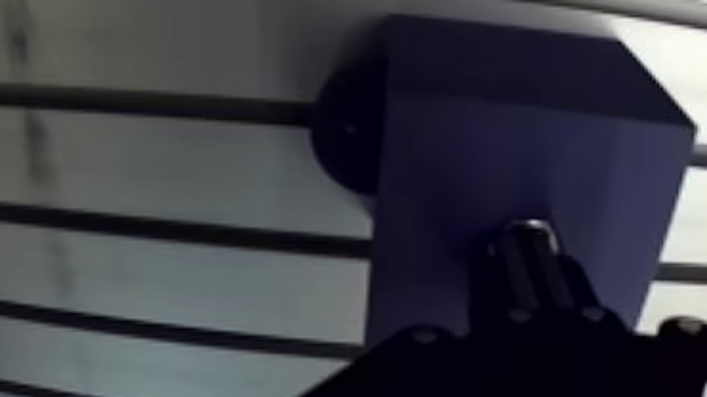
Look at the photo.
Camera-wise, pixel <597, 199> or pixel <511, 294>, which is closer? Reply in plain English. Of pixel <597, 199> and pixel <511, 294>, the one in front from the camera's view is pixel <511, 294>.
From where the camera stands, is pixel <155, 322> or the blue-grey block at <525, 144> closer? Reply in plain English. Of pixel <155, 322> and the blue-grey block at <525, 144>, nearest the camera position is the blue-grey block at <525, 144>.
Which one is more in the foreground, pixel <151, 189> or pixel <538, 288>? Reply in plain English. Between pixel <151, 189> and pixel <538, 288>, the one that comes first in depth is pixel <538, 288>.
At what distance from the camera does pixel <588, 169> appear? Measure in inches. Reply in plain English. Pixel <588, 169> appears at a camera distance of 6.5 inches.
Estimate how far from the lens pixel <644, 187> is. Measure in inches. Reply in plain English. The range from the camera to pixel <644, 187> is 6.6 inches.
